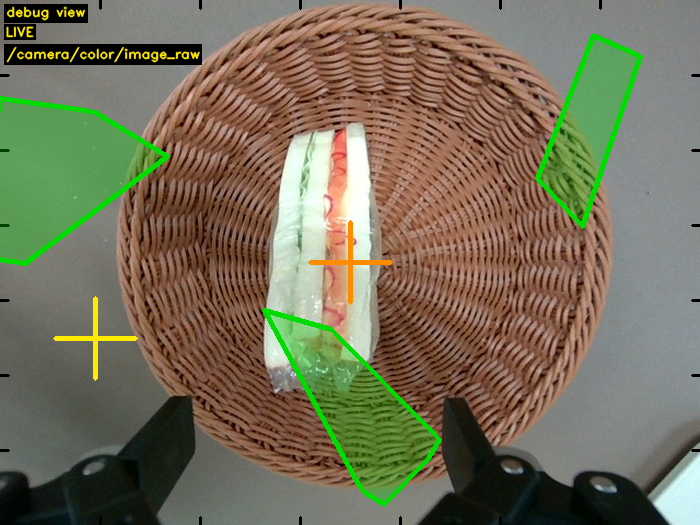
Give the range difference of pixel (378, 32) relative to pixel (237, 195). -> approx. -62 mm
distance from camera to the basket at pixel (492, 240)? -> approx. 282 mm
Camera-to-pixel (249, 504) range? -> approx. 352 mm
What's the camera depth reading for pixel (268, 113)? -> approx. 272 mm
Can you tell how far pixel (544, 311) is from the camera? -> approx. 270 mm
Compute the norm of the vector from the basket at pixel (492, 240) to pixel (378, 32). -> approx. 145 mm
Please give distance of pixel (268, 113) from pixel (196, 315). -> approx. 144 mm
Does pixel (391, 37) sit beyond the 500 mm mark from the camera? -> no
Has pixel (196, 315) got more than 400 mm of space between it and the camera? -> no
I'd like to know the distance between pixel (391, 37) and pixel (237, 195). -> approx. 137 mm
